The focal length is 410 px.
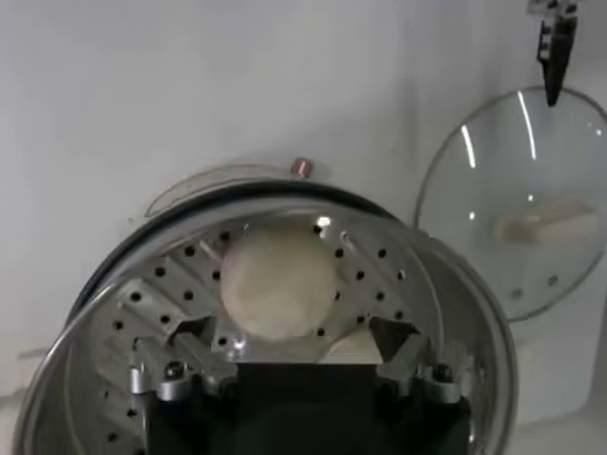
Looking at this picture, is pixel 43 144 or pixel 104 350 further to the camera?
pixel 43 144

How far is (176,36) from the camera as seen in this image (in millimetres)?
350

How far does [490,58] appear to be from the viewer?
17.34 inches

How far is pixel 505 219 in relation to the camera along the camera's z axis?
19.27 inches

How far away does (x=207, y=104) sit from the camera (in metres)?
0.372

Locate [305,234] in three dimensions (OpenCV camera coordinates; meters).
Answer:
(0.001, 0.004, 0.259)

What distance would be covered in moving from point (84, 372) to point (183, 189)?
7.34 inches

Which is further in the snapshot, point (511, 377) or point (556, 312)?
point (556, 312)

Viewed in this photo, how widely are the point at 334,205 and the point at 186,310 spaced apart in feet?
0.425

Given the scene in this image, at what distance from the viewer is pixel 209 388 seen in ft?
0.469

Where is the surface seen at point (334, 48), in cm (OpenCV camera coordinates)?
(2.9, -17.2, 39.3)

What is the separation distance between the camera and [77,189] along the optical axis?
1.174 ft

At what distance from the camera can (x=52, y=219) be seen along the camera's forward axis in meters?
0.358

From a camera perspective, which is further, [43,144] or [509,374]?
[43,144]

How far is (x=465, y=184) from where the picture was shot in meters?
0.473

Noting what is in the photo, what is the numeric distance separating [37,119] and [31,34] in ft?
0.224

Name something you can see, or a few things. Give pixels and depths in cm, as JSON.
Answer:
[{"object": "baozi", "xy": [273, 296], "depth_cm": 24.0}]

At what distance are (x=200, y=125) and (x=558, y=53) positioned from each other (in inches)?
11.60
